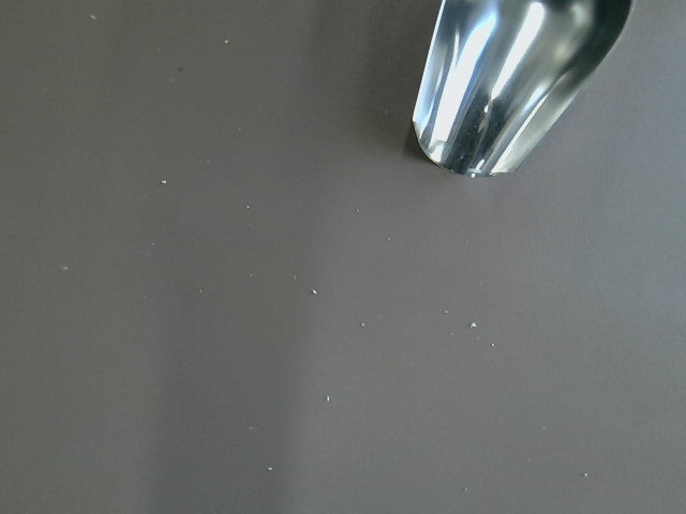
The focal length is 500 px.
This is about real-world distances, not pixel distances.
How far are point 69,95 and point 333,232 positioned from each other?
189 mm

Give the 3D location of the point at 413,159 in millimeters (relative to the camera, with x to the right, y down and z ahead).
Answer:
(43, -60, 310)

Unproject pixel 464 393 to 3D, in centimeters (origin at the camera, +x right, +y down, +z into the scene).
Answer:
(7.7, 8.8, 31.6)

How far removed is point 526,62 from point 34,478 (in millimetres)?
403

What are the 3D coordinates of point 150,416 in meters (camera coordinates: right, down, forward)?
(-0.126, 0.104, 0.322)

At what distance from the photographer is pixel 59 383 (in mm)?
322

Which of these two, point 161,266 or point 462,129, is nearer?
point 462,129

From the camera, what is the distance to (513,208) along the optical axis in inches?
12.19

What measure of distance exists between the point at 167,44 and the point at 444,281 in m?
0.228

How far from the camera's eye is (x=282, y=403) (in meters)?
0.319

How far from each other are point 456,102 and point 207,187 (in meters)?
0.160

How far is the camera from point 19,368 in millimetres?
322

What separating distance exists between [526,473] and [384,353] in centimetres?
12.0

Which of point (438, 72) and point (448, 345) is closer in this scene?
point (438, 72)

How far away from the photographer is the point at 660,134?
30.5cm

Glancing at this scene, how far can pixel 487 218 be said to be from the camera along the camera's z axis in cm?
31.0

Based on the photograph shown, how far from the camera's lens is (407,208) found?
311mm

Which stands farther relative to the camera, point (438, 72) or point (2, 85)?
point (2, 85)

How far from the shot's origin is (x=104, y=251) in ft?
1.040

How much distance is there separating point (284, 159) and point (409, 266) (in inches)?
4.09

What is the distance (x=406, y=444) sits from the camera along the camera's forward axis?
319 millimetres
